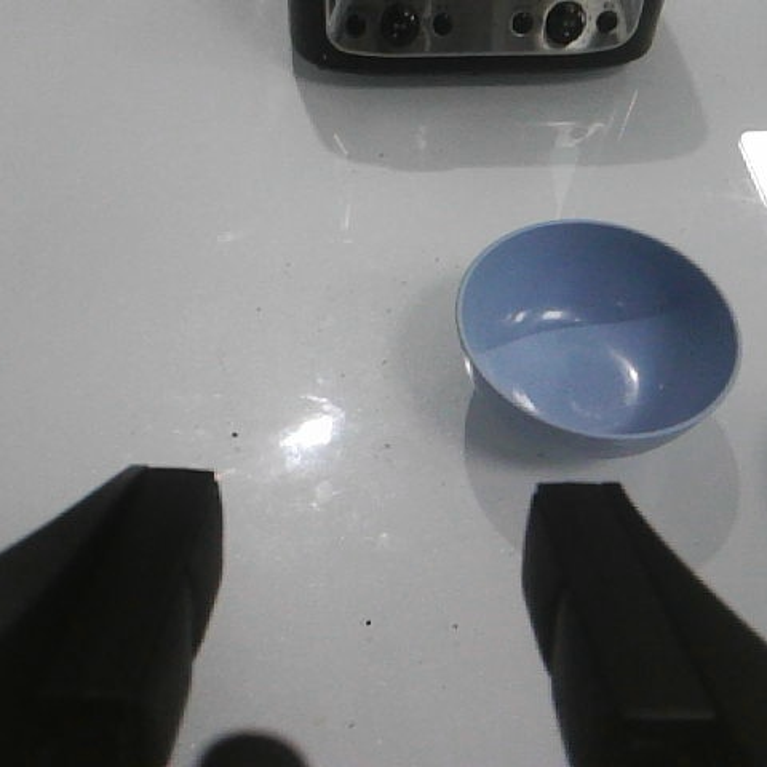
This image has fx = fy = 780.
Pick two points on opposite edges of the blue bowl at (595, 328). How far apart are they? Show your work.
Actual size: about 13.2 cm
Edge pixels: (474, 264), (722, 398)
Size in the image = sqrt((722 - 474)^2 + (398 - 264)^2) = 282 px
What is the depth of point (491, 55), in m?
0.554
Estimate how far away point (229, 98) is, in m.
0.567
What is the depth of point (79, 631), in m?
0.083
